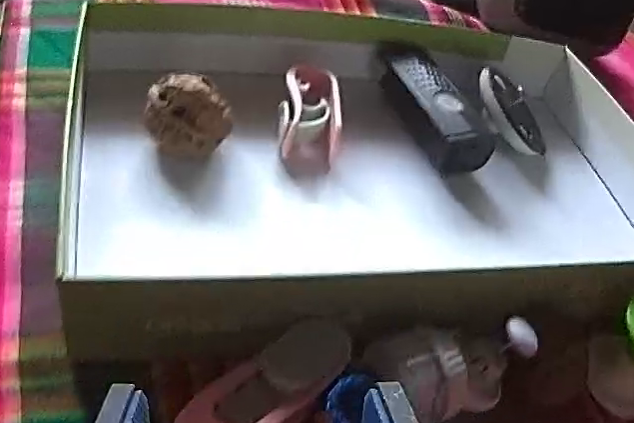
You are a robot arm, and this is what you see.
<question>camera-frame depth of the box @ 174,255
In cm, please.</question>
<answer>~19.4 centimeters</answer>
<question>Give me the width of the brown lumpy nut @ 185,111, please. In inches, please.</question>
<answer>~1.2 inches</answer>
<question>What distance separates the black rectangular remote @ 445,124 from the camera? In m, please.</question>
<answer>~0.232 meters</answer>
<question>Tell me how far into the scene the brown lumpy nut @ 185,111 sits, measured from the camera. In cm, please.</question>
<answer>~21.0 centimeters</answer>
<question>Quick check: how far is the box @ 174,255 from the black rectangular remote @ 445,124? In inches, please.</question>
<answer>~4.7 inches</answer>
